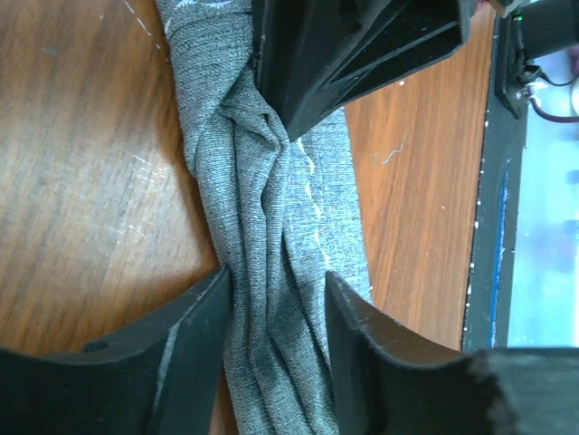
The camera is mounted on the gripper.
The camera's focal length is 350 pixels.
Question: When you look at this picture and think about how far things are from the camera, which would you say is nearer, the surface at (76, 129) or the surface at (517, 240)?
Answer: surface at (76, 129)

Question: Work out whether the surface at (336, 151) or the surface at (365, 366) is the more distant one.
Answer: surface at (336, 151)

Question: Where along the depth axis is the surface at (73, 178), counting from the camera? Answer in metres. Number only.
Answer: 0.115

Question: So how far away from us is the surface at (101, 64) in this picture? Answer in metres. Number only.
Answer: 0.121

Question: please estimate depth for the surface at (37, 323)
Answer in metres. Number only.
Answer: 0.107

